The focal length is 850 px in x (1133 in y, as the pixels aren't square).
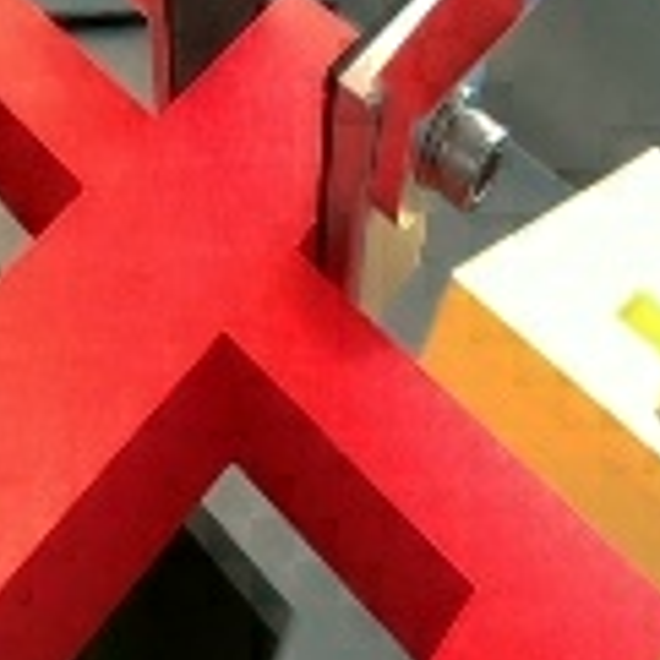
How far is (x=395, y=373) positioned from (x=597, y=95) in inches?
16.99

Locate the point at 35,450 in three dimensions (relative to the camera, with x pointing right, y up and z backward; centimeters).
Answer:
(-3.9, -1.2, -10.9)

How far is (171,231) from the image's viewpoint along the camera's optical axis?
0.415ft

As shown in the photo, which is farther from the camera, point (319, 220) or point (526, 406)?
point (526, 406)

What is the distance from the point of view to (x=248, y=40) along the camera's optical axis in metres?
0.14

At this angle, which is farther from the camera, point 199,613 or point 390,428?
point 199,613

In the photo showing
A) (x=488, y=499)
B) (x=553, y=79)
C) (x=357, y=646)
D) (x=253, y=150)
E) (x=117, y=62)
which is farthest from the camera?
(x=553, y=79)

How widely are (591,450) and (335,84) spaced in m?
0.15

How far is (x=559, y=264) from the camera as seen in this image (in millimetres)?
286

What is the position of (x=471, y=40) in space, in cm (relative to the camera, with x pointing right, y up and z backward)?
(1.6, 2.6, -10.4)

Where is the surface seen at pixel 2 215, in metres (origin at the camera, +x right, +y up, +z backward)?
(-0.112, 0.030, -0.282)

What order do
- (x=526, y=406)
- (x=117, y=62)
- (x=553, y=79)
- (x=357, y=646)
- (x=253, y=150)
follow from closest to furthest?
(x=253, y=150)
(x=357, y=646)
(x=526, y=406)
(x=117, y=62)
(x=553, y=79)

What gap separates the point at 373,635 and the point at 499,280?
88mm

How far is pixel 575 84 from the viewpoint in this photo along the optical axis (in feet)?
1.69

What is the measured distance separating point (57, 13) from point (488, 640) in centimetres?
35.6

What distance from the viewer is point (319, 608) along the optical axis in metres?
0.22

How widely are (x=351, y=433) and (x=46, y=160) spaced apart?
0.205ft

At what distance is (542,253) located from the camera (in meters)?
0.29

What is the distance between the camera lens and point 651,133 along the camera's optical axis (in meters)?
0.50

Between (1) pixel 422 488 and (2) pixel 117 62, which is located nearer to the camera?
(1) pixel 422 488

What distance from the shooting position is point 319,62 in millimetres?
145

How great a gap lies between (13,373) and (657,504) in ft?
0.58

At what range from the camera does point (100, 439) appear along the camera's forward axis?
11.0 cm
